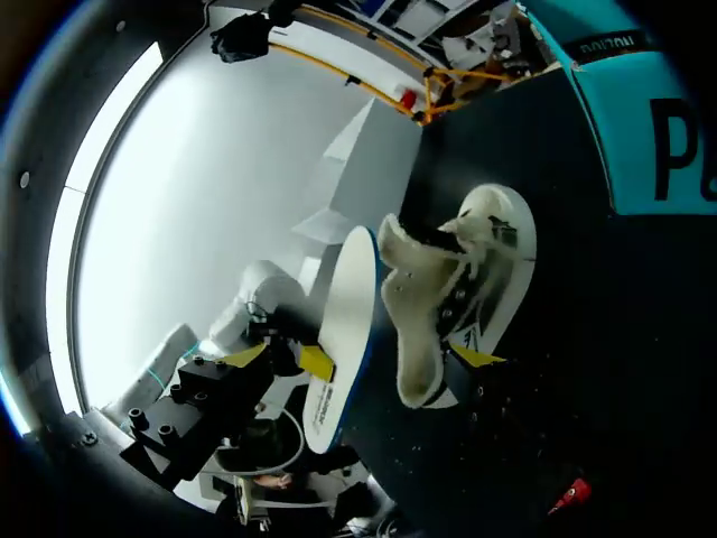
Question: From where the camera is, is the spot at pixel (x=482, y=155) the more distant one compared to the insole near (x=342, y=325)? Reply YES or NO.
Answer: YES

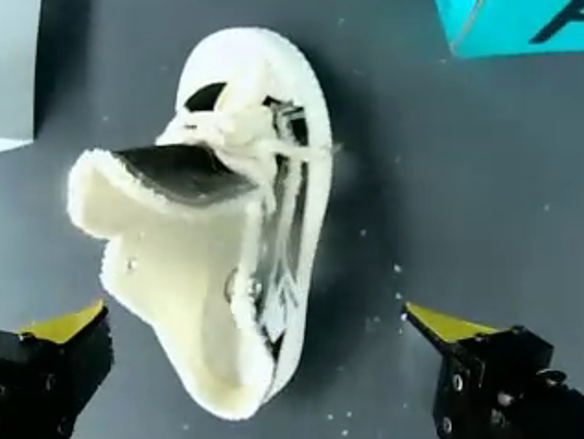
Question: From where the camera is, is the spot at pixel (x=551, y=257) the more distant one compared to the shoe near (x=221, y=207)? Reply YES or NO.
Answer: YES

